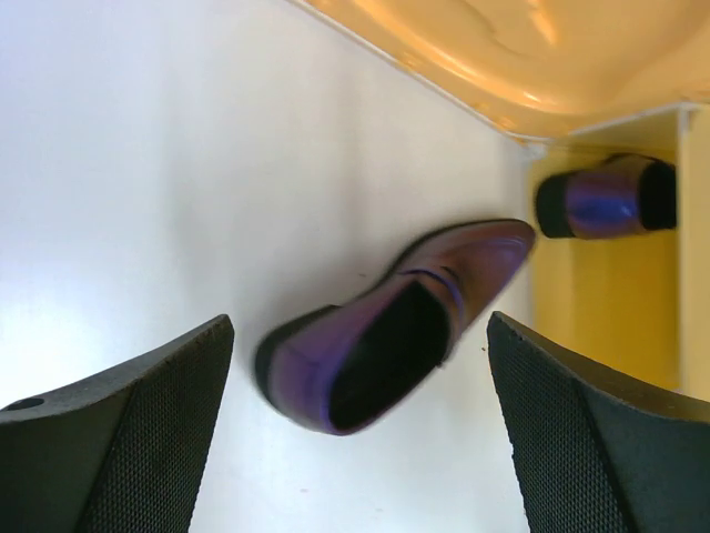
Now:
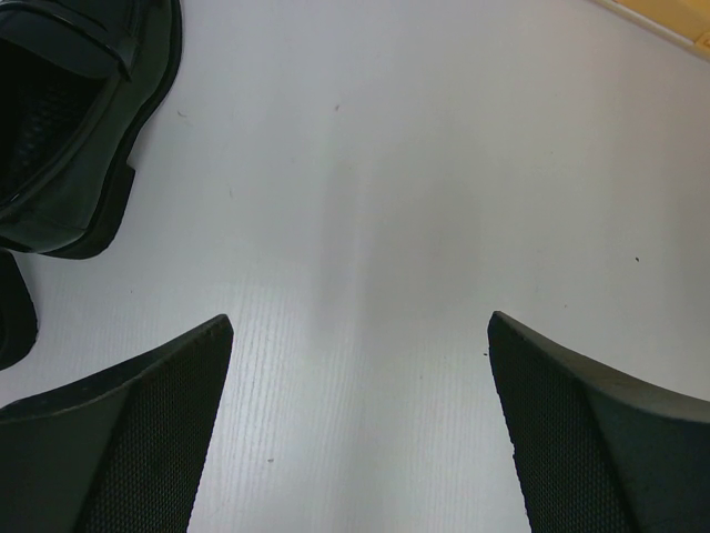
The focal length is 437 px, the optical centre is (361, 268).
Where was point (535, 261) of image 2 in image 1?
[274, 294]
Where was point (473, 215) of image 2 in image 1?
[198, 254]
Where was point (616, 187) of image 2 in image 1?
[351, 207]
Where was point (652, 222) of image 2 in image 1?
[387, 239]
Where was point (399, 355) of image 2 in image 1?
hidden
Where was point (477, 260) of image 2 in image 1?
[209, 303]
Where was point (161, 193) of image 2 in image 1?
out of view
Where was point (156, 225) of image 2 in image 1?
out of view
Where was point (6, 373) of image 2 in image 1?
out of view
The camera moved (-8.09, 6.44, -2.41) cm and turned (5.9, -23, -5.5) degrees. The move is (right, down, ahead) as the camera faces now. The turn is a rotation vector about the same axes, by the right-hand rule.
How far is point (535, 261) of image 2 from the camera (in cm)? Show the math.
In image 1: (274, 294)
Lens distortion: small
Corrected for the turn = (274, 294) rotated by (-5.9, 23, 5.5) degrees = (447, 340)
Disparity in x = 447 - 535 = -88 px
Pixels from centre = 447 - 361 = 86 px
Depth = (focal length · move right - pixels from centre · move ahead) / disparity = (437 · (-8.09) - 86 · (-2.41)) / (-88) = (-3535.33 - (-207.26)) / (-88) = -3328.07 / (-88) = 37.8 cm
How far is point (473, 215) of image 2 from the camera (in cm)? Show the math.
In image 1: (198, 254)
Lens distortion: small
Corrected for the turn = (198, 254) rotated by (-5.9, 23, 5.5) degrees = (380, 293)
Disparity in x = 380 - 473 = -93 px
Pixels from centre = 380 - 361 = 19 px
Depth = (focal length · move right - pixels from centre · move ahead) / disparity = (437 · (-8.09) - 19 · (-2.41)) / (-93) = (-3535.33 - (-45.79)) / (-93) = -3489.54 / (-93) = 37.5 cm
